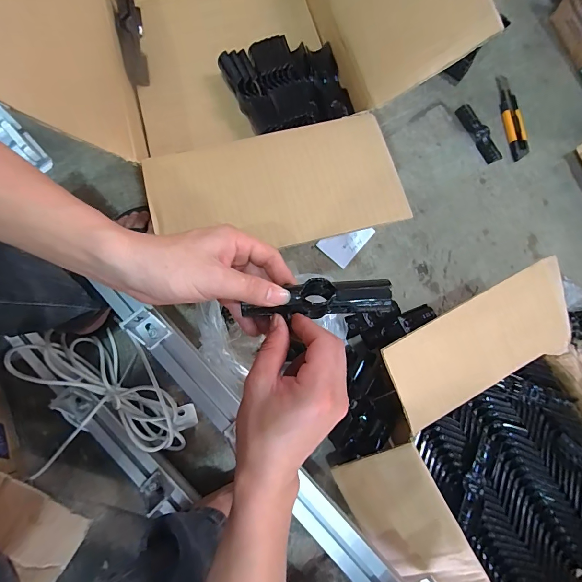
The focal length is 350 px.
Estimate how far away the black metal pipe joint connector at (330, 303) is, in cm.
30.6
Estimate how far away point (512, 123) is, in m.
0.698
